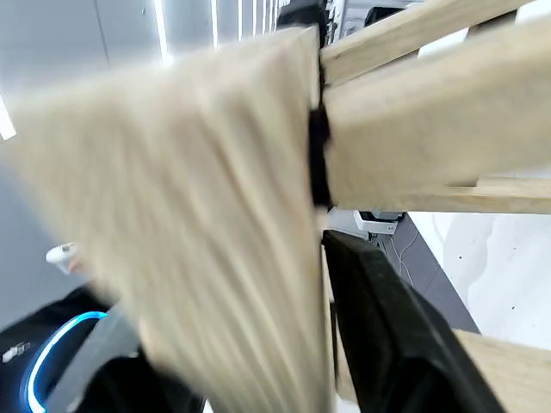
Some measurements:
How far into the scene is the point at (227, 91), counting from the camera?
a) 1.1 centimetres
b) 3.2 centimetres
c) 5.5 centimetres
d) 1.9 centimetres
c

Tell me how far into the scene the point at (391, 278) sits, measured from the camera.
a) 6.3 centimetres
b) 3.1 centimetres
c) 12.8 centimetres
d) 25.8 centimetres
a

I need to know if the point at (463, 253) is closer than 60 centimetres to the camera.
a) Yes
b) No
a

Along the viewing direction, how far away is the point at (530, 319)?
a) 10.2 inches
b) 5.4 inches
a

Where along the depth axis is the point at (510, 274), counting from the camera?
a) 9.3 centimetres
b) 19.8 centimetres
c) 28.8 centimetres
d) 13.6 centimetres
c

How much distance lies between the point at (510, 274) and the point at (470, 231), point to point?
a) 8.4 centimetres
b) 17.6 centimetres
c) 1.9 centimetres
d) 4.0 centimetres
a

